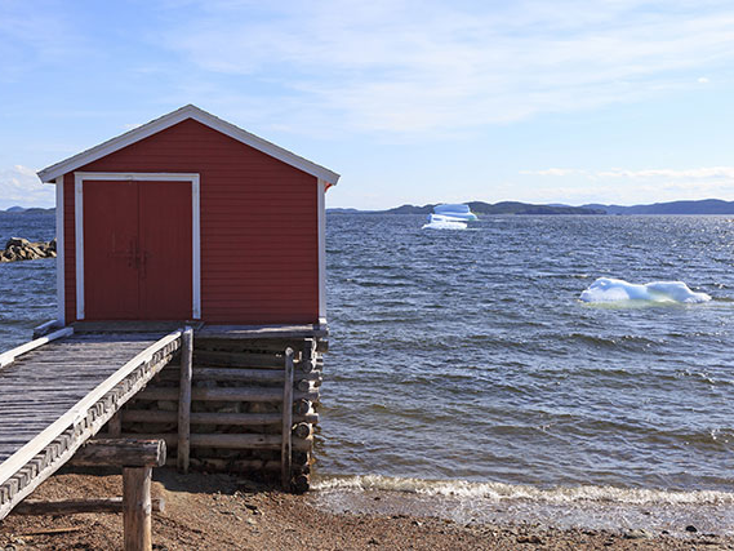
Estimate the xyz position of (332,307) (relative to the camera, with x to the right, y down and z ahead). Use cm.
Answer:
(-144, 133, 3036)

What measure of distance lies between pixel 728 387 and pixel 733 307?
16133 mm

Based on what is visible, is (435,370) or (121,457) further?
(435,370)

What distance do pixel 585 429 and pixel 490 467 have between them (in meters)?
3.16

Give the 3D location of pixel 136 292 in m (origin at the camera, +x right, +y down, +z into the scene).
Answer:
(-3.91, 0.28, 12.34)

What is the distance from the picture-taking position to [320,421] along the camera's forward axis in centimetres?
1485

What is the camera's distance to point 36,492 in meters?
9.36

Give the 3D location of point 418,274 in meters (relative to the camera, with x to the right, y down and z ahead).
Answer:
(3.20, -0.08, 45.94)

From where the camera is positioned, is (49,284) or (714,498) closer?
(714,498)

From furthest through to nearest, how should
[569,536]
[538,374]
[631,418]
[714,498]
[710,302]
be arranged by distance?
[710,302] > [538,374] > [631,418] > [714,498] > [569,536]

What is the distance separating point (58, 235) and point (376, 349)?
11870 millimetres

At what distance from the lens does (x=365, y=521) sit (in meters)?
10.2

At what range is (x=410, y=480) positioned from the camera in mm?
11966

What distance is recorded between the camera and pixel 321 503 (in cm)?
1087

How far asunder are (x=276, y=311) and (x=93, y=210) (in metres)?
3.46

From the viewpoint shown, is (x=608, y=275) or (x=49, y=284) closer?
(x=49, y=284)

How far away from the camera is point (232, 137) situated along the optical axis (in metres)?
12.2

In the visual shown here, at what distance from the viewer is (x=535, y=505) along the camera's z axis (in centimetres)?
1124

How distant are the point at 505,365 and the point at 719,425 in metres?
6.07

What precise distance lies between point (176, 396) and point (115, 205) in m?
3.34

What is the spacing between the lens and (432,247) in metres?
77.1

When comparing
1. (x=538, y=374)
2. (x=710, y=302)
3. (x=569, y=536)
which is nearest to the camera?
(x=569, y=536)

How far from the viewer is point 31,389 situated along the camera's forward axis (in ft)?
27.2
